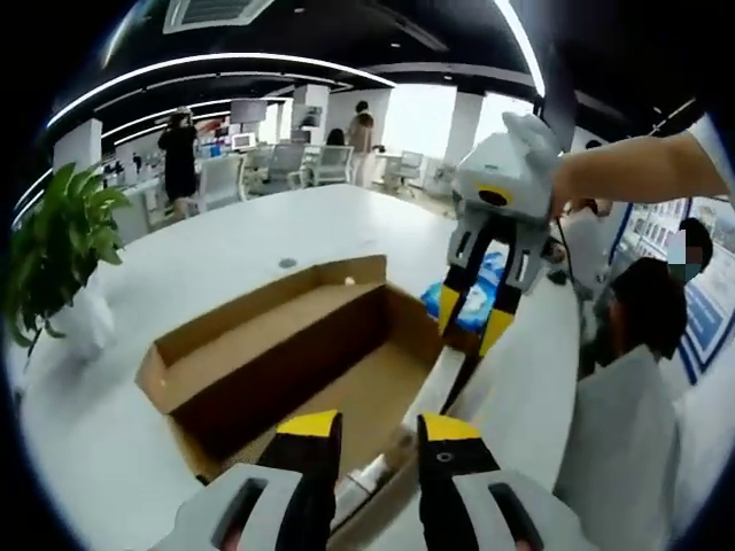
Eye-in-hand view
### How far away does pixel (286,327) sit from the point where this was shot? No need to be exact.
246 mm

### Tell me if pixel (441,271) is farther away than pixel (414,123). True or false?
false

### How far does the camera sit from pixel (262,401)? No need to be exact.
213 mm

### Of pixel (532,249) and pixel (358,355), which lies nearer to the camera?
pixel (532,249)

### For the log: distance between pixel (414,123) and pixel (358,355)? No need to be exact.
5442 mm

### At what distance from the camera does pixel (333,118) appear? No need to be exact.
4842 mm

